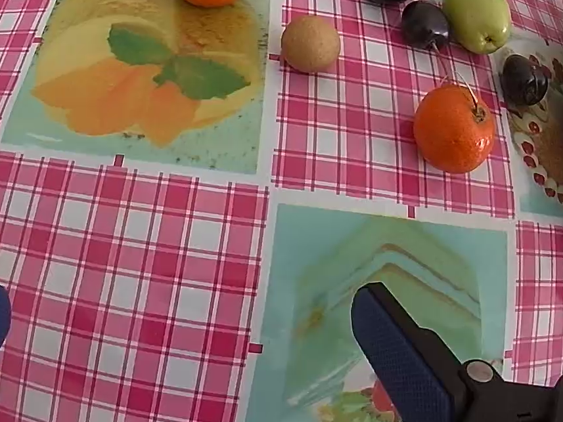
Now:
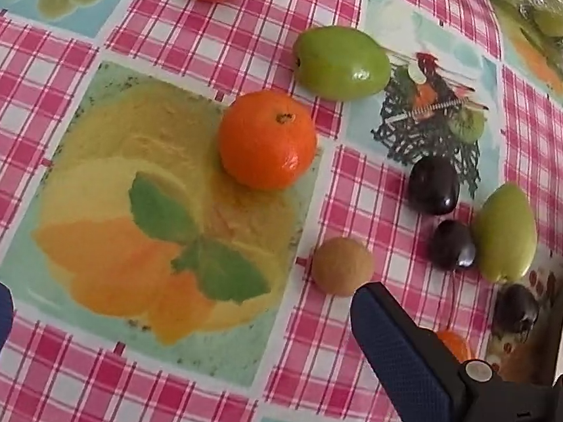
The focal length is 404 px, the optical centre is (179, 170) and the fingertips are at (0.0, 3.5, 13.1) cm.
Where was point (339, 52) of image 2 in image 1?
out of view
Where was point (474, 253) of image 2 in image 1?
[446, 23]
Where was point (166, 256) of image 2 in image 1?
[147, 76]
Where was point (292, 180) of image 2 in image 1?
out of view
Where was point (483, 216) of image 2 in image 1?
out of view
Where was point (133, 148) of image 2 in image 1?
[105, 10]
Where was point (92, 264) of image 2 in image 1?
[84, 98]
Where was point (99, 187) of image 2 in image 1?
[82, 43]
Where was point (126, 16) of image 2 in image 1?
out of view
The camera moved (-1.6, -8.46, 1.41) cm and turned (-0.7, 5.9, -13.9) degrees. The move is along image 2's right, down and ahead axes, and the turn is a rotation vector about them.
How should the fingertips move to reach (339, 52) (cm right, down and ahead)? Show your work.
Match in image 1: out of view, so can't triangulate
Estimated depth ≈ 16.8 cm
Right of the camera ≈ 7.3 cm
Down from the camera ≈ -5.4 cm
From the fingertips = (right, down, depth) - fingertips = (7.3, -5.4, 16.8) - (0.0, 3.5, 13.1) = (7.3, -8.9, 3.7) cm
If I closed now, would that point be between the fingertips? no
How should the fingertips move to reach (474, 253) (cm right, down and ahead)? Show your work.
Match in image 1: (446, 23)
Lens distortion: too large to triangulate
Estimated depth ≈ 15.7 cm
Right of the camera ≈ 14.6 cm
Down from the camera ≈ 4.1 cm
From the fingertips = (right, down, depth) - fingertips = (14.6, 4.1, 15.7) - (0.0, 3.5, 13.1) = (14.6, 0.6, 2.6) cm
If I closed now, would that point be between the fingertips? no
